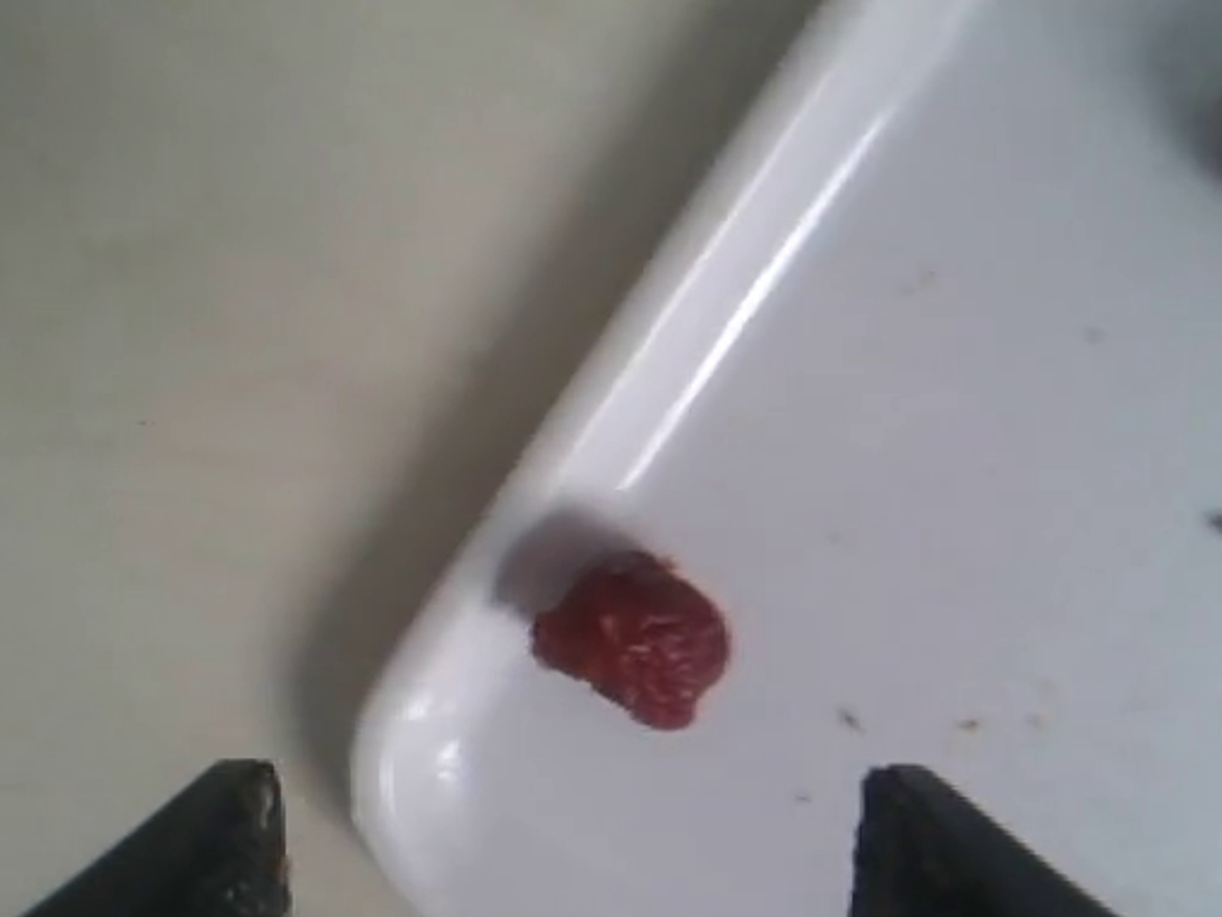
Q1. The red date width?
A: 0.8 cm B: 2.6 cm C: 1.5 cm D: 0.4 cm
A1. B

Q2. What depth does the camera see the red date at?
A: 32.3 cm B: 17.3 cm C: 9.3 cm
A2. B

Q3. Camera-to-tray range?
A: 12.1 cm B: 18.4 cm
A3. B

